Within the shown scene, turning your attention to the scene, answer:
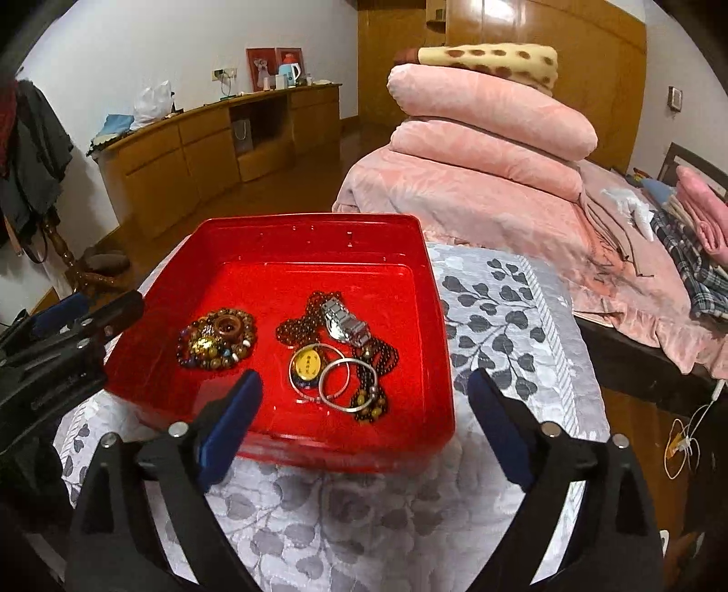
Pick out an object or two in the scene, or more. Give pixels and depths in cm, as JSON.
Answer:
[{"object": "yellow pendant", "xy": [308, 364], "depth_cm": 22.3}, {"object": "metal watch", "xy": [344, 321], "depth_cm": 23.9}, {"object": "cloth-covered table", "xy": [501, 310], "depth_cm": 27.6}, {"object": "gold charm", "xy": [219, 337], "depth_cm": 22.9}, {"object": "red tray", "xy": [437, 319], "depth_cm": 19.2}]

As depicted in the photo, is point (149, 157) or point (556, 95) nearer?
point (149, 157)

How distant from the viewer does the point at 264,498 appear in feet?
0.491

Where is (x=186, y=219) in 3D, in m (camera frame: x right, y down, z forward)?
(-1.050, -0.468, 1.351)

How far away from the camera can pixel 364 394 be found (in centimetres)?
20.1

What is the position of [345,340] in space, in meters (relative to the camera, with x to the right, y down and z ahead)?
(-0.017, 0.035, 0.239)

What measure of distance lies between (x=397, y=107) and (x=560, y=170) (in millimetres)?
3199

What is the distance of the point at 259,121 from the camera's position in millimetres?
1702

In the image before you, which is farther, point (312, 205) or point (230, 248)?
point (312, 205)

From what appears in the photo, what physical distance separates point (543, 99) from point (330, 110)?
2186 millimetres

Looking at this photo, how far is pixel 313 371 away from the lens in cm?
21.9

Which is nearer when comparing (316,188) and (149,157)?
(149,157)

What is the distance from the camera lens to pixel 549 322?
262mm

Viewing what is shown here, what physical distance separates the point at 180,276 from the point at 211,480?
0.249 metres

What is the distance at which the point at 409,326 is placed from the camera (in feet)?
0.864

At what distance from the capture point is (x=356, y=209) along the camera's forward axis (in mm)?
749

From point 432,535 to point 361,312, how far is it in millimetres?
209

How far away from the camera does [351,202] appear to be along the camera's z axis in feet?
2.401
